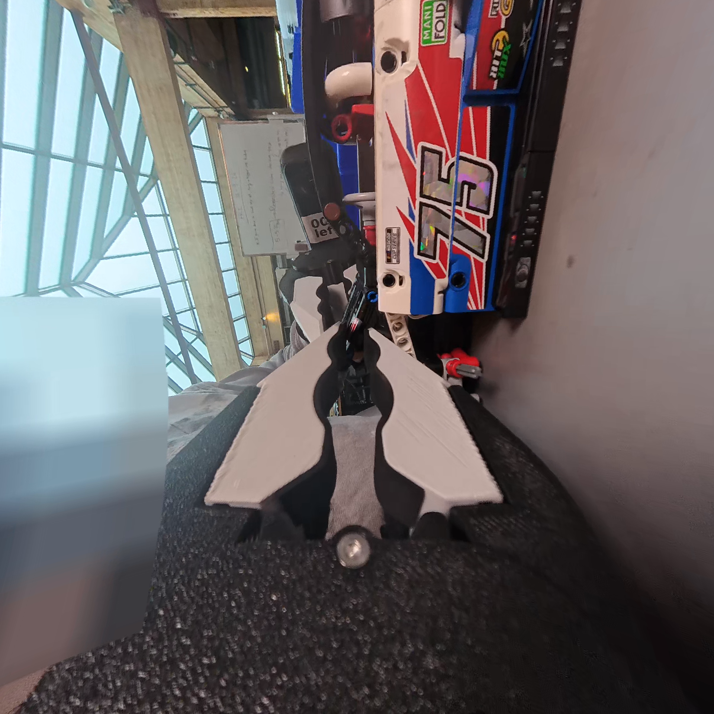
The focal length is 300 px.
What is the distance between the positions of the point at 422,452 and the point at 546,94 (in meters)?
0.10

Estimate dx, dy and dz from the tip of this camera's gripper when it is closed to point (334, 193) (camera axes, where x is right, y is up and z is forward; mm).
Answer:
(-9, 54, -26)

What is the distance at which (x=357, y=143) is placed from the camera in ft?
0.38

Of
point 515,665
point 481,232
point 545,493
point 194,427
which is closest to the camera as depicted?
point 515,665

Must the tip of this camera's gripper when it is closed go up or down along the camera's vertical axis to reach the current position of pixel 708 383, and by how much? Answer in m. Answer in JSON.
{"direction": "down", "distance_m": 0.019}

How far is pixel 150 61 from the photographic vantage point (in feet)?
13.95

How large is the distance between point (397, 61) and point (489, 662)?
14.2cm

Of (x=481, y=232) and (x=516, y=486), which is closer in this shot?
(x=516, y=486)

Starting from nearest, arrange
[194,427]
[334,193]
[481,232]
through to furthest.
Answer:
[481,232] → [334,193] → [194,427]

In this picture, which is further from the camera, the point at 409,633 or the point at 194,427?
the point at 194,427

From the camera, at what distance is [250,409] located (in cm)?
8.6

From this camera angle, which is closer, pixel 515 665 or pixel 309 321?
pixel 515 665

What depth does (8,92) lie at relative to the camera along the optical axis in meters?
3.92

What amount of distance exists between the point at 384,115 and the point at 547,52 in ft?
0.15

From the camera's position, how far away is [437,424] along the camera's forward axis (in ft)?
0.27

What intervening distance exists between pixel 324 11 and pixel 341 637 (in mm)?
163

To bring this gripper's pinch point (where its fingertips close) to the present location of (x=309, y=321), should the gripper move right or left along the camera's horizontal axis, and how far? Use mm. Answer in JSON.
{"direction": "left", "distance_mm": 32}

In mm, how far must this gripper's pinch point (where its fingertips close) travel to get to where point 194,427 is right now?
251

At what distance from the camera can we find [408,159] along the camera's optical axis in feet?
0.33

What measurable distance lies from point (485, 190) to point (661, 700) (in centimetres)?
11.8

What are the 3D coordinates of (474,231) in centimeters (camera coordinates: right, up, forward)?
(4.1, 4.4, 10.5)

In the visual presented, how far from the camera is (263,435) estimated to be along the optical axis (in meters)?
0.08

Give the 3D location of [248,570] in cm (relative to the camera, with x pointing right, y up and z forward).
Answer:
(-1.8, -3.5, 4.9)

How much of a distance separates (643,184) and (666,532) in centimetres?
7.2

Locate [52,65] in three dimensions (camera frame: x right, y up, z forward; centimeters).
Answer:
(-434.8, 415.7, 427.4)

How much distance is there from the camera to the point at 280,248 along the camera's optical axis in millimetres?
2476

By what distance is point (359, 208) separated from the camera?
0.13m
